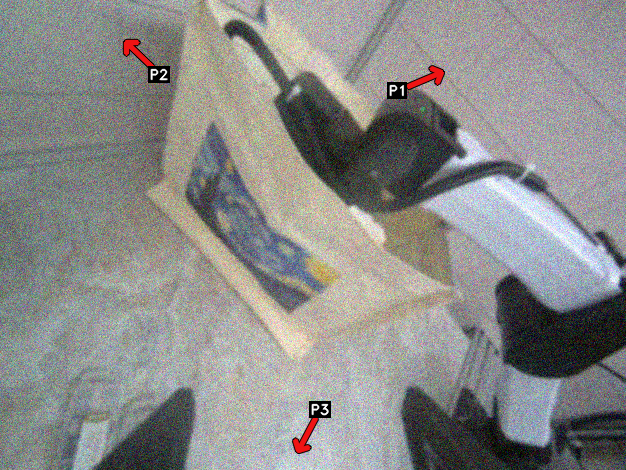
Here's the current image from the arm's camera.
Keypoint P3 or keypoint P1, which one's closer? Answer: Keypoint P3.
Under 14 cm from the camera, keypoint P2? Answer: No.
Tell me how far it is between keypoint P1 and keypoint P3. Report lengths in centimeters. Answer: 74 cm.
